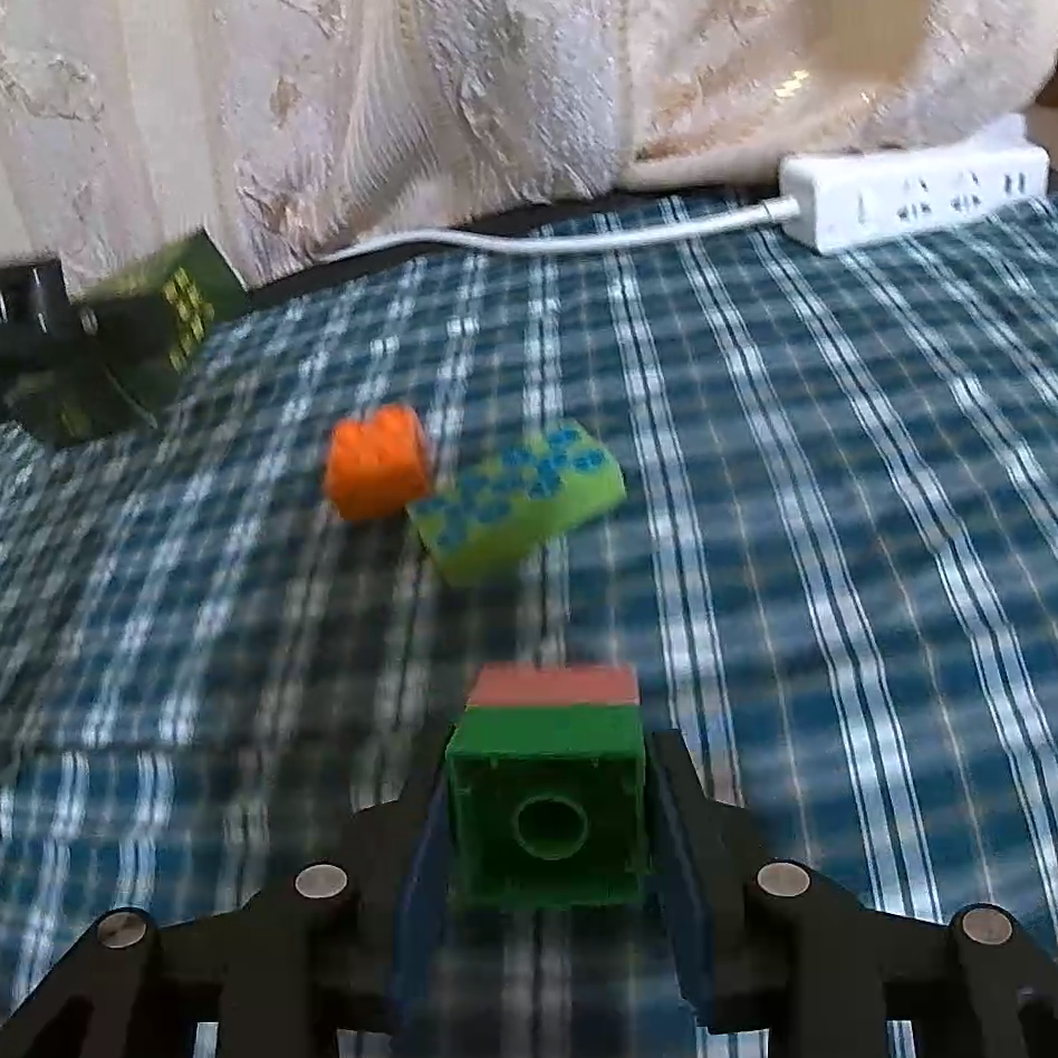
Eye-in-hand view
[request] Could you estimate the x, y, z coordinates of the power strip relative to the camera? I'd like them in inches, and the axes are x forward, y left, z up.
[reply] 10.8, -7.0, 7.5
